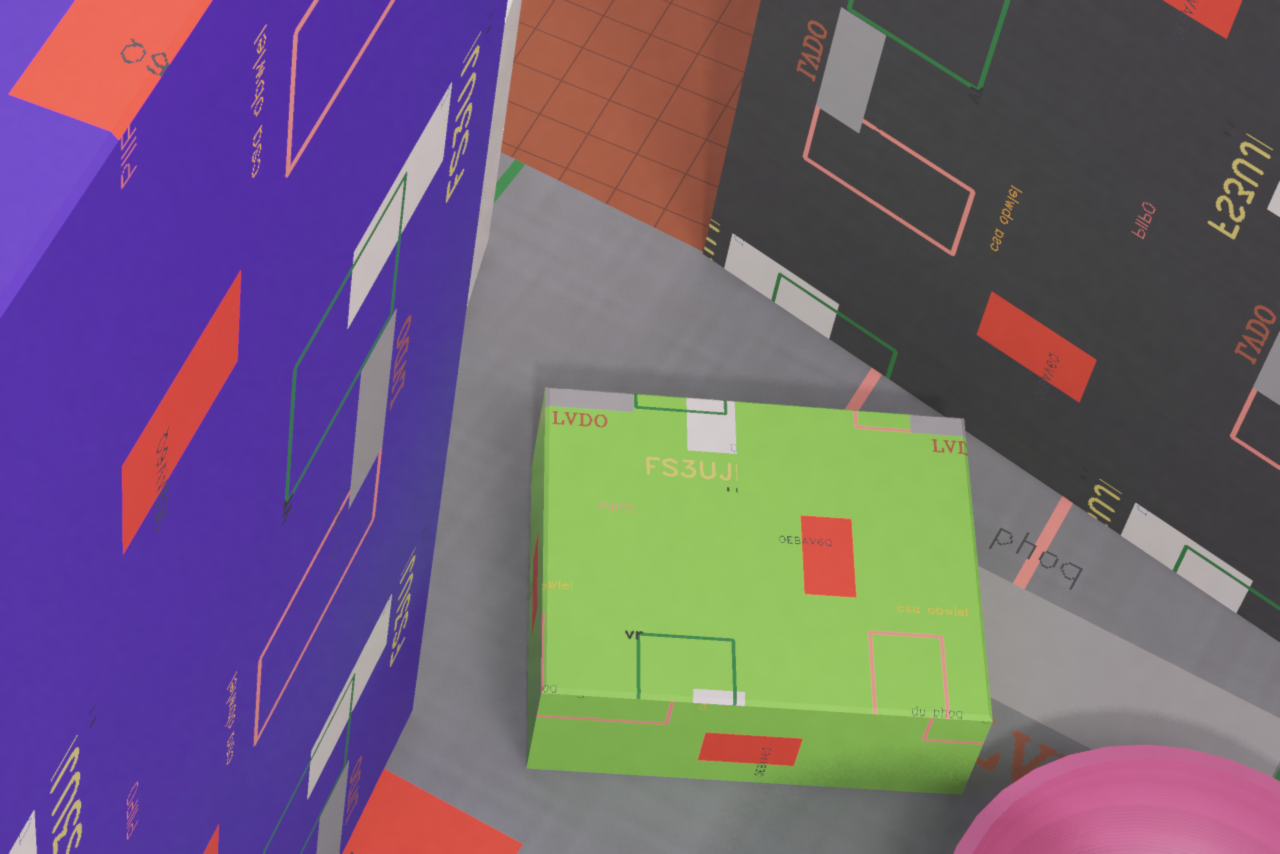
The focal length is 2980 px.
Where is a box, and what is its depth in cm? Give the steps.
Position in the image: (754, 594)
Edges: (530, 577), (981, 604)
Size in pixels = √((981 - 530)² + (604 - 577)²) = 452 px
Physical size ≈ 8.4 cm
Distance from the camera = focal length × physical size / size in pixels = 2980 × 8.4 / 452 = 55.4 cm
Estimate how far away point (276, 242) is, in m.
0.336
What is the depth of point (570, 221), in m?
0.638
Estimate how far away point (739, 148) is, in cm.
60.7
